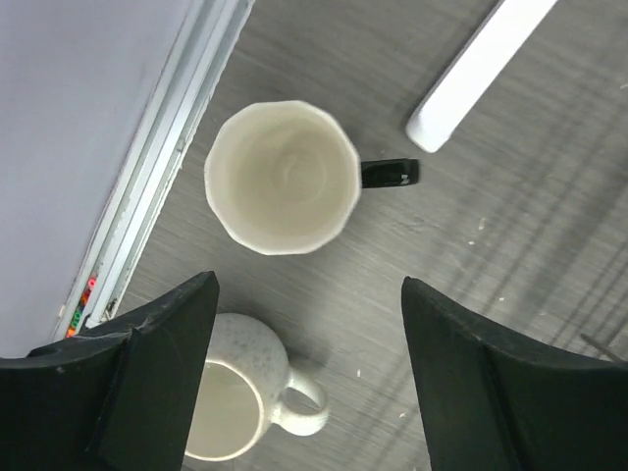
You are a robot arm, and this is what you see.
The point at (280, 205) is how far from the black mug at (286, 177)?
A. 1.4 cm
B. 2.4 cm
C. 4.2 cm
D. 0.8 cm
B.
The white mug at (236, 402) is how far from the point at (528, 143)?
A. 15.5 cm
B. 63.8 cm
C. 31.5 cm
C.
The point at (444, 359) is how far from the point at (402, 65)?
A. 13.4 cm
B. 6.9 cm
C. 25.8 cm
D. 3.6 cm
C.
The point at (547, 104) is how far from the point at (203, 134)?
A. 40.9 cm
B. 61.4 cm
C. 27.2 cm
C.
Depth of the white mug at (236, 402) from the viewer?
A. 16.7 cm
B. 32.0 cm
B.
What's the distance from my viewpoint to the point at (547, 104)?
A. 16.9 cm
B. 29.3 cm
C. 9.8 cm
B.
